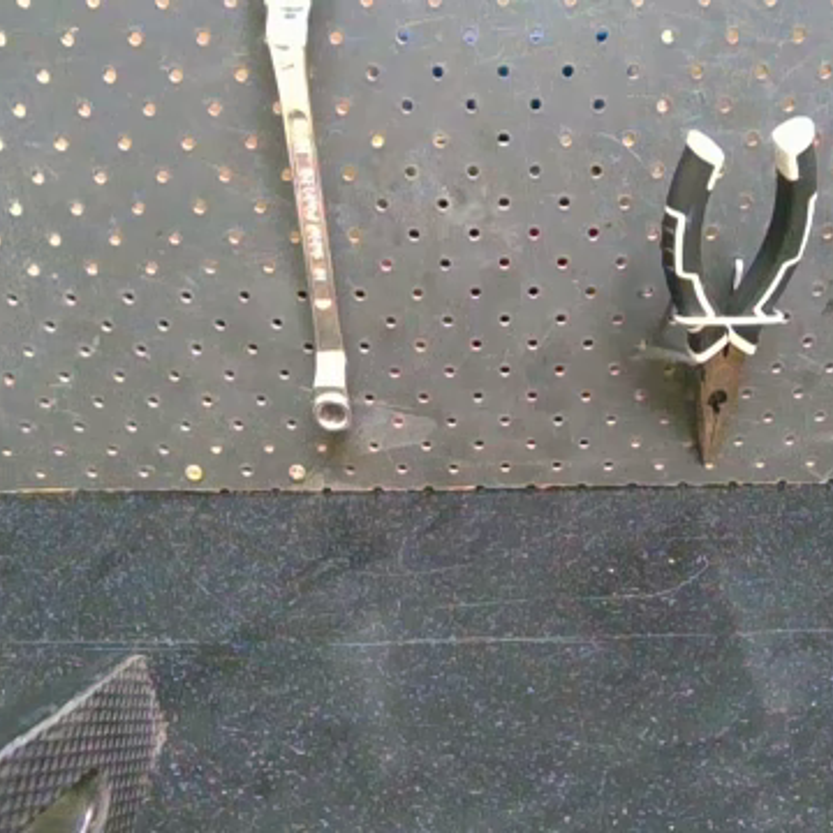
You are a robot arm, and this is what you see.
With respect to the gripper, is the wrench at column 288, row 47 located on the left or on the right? left
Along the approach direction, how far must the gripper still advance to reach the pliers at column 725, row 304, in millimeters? That'd be 262mm.
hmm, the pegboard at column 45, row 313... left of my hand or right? For the pegboard at column 45, row 313, it's left.
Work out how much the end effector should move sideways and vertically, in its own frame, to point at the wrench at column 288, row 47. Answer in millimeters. Shift 93mm left and 74mm up.
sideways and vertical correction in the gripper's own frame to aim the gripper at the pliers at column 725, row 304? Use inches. Move the gripper 3.3in right and 1.2in down.
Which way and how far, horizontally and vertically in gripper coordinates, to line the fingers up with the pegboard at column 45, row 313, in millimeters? The gripper should go 222mm left and 34mm down.
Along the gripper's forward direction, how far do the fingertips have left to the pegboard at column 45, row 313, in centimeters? Roughly 23.8cm ahead of the tips.
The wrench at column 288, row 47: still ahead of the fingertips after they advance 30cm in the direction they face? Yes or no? No.
